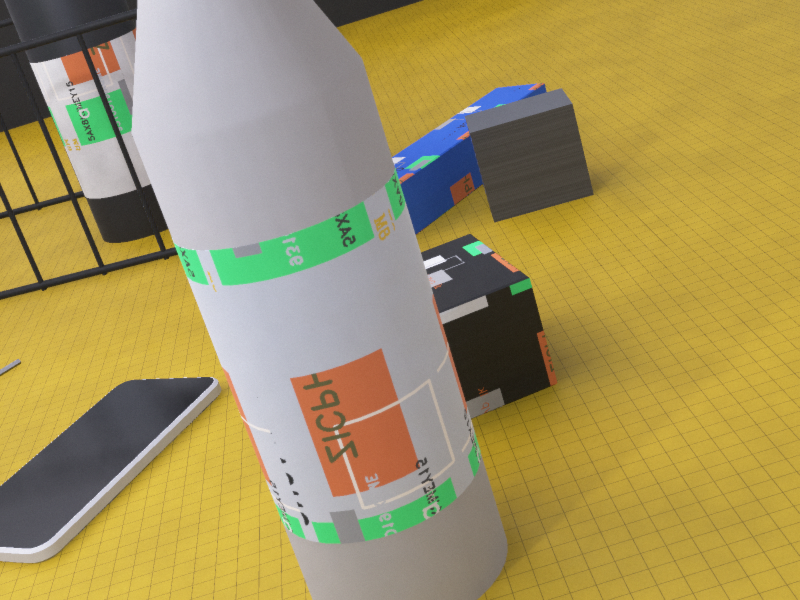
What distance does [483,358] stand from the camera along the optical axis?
515mm

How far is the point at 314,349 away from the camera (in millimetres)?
358

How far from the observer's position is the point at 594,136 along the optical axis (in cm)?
84.9

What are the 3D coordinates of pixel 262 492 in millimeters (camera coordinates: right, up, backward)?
(-61, -86, -517)

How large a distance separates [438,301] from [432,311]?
4.97 inches

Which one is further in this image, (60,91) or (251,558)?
(60,91)

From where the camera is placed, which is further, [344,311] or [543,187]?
[543,187]

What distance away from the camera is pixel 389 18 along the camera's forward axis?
5.218 ft

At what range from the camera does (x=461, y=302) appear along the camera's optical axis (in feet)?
1.653

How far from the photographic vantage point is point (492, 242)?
714 mm

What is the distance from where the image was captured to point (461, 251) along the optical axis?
1.834 feet

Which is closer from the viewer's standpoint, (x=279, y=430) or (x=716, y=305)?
(x=279, y=430)

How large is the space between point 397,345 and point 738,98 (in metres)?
0.549

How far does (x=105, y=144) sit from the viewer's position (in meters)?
0.915

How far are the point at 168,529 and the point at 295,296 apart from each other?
20.2 centimetres

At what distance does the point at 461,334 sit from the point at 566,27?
0.782 m

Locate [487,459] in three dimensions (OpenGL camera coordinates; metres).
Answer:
(0.037, -0.067, -0.488)
